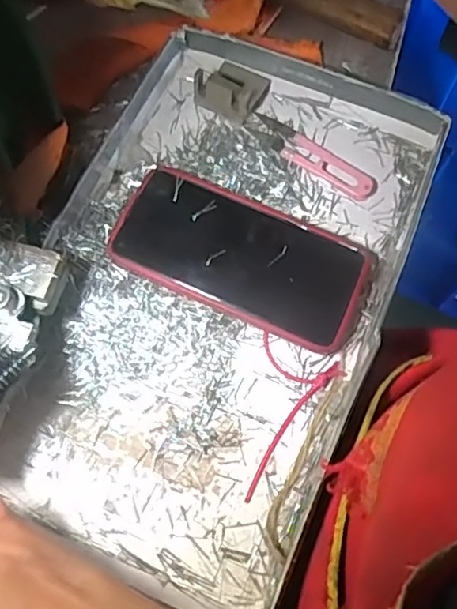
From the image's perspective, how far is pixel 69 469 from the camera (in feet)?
1.14

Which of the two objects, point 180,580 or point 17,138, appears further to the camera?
point 17,138

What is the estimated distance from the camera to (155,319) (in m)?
0.37

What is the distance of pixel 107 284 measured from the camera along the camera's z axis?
375 millimetres

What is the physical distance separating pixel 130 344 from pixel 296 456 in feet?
0.40

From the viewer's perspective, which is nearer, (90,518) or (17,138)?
(90,518)

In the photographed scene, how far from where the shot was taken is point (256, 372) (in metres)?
0.37

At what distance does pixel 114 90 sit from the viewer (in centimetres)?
45.4

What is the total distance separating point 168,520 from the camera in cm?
33.9

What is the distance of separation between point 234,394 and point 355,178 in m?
0.18

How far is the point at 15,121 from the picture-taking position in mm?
379

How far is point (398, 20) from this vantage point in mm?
430

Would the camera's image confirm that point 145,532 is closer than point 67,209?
Yes

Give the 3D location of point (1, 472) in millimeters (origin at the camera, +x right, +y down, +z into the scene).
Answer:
(-131, 97, 345)

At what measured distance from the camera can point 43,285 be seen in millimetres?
315

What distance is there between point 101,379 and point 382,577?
19.6 centimetres

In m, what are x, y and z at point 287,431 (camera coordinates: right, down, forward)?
(0.036, 0.077, 0.359)

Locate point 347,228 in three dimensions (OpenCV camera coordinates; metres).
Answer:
(0.083, -0.053, 0.404)

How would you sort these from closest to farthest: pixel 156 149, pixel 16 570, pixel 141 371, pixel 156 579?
pixel 16 570, pixel 156 579, pixel 141 371, pixel 156 149

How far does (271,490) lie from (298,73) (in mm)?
290

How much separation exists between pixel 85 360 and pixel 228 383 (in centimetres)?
8.9

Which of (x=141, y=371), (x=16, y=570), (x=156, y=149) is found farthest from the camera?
(x=156, y=149)

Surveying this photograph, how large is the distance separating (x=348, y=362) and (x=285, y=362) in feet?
0.13
